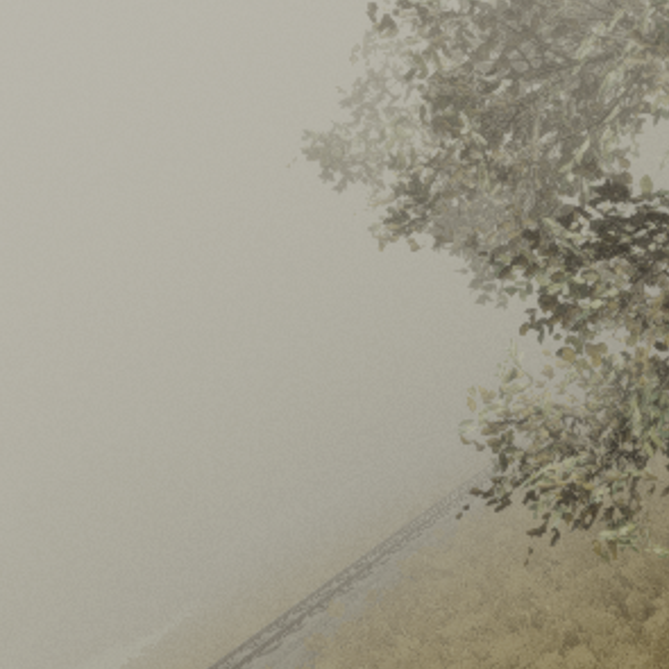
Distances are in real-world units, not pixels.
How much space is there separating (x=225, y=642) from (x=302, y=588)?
589 centimetres

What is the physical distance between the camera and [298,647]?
54.1 feet

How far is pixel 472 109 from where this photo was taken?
739 cm

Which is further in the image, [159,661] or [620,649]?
[159,661]

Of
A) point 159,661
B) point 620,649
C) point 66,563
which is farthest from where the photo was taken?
point 66,563

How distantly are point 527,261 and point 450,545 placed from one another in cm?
1656

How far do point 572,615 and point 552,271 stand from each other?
5.28 m

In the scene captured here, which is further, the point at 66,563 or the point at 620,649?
the point at 66,563

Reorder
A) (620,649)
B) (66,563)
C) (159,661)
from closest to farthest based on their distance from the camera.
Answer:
(620,649), (159,661), (66,563)

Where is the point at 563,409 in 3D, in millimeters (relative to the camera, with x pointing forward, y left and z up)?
(9509, -3036, -1056)

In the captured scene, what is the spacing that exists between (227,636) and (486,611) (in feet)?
50.3

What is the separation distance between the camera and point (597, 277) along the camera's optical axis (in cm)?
731

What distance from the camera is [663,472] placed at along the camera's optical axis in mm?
16037

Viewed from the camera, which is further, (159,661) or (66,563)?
(66,563)

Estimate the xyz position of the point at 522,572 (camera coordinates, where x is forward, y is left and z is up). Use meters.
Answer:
(13.52, -3.68, -4.72)
